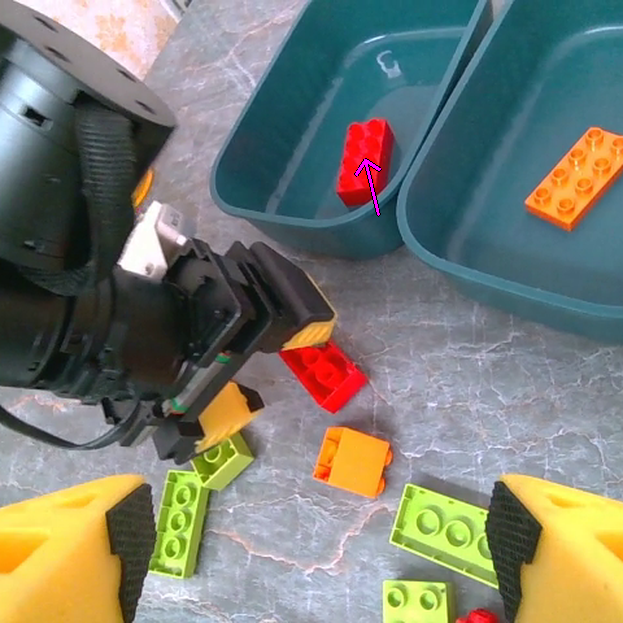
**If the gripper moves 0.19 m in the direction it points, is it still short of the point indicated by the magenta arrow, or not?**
yes

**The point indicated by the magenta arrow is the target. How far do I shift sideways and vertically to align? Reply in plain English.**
Approximately 0.034 m to the right and 0.007 m up.

